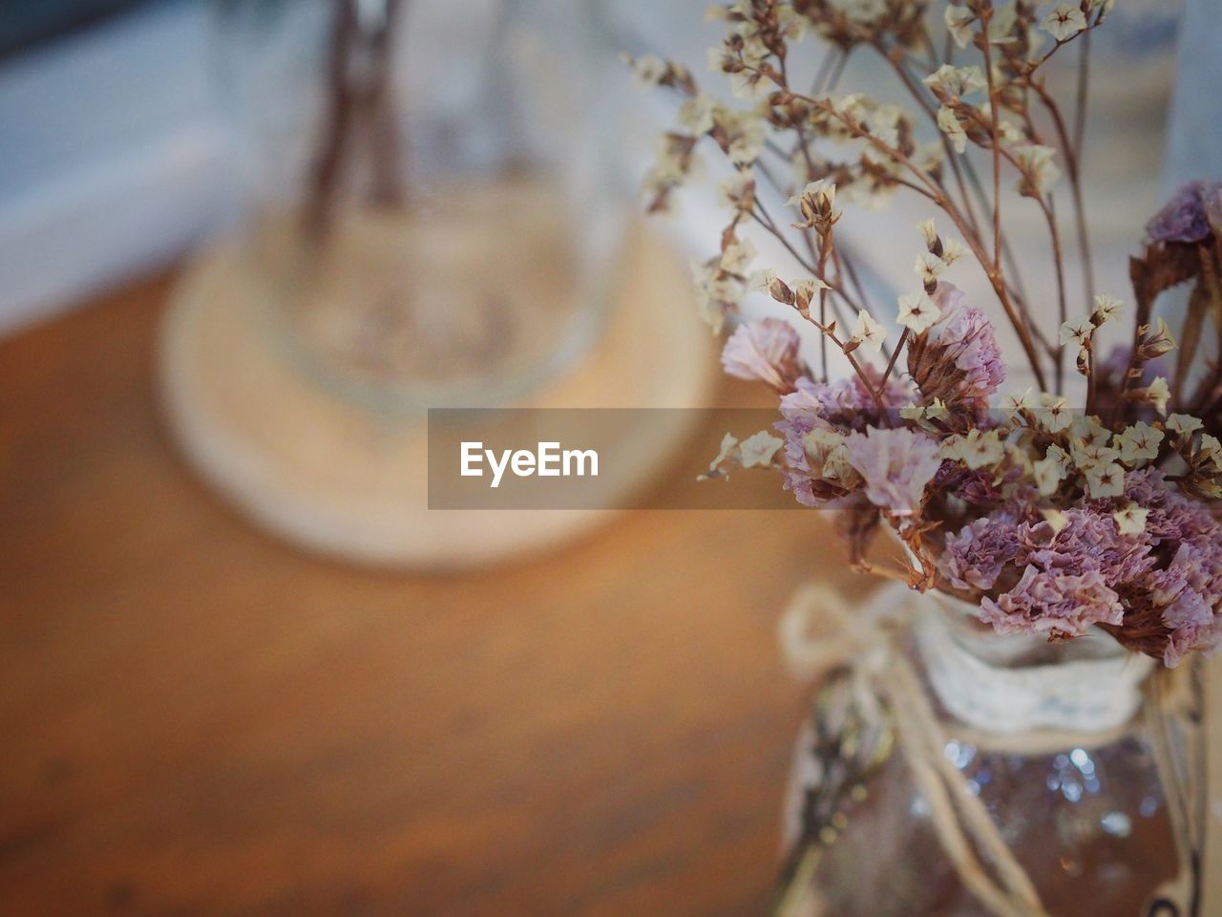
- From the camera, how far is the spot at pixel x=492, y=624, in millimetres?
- It's 377 mm away.
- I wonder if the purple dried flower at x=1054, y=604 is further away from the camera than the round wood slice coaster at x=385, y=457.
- no
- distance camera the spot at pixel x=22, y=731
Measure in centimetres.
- The spot at pixel x=22, y=731 sits about 36.0 cm away.
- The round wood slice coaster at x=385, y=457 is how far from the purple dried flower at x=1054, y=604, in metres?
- Looks like 0.183 m.
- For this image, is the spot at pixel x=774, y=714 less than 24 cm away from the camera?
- no
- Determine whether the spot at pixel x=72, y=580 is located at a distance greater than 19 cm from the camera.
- yes
